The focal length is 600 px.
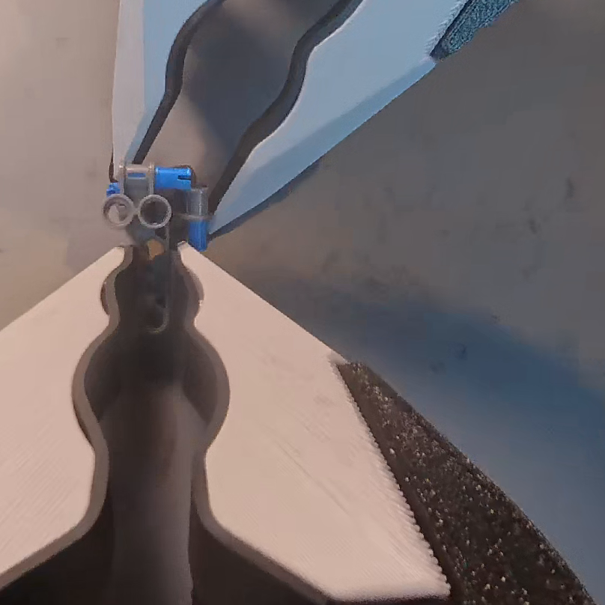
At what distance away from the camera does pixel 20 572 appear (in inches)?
2.35

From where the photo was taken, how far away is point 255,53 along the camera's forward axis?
185mm

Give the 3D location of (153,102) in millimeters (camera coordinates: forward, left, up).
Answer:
(133, 34, 45)

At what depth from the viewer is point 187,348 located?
15.1 centimetres

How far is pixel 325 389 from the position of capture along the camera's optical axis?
9.5 cm

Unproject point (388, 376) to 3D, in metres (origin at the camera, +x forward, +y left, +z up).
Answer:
(0.176, -0.022, -0.021)

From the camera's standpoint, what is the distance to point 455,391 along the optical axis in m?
0.185

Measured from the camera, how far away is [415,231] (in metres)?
0.194

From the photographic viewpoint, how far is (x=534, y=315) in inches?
8.07

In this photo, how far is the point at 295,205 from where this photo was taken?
0.581 ft

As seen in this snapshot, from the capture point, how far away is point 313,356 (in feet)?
0.334
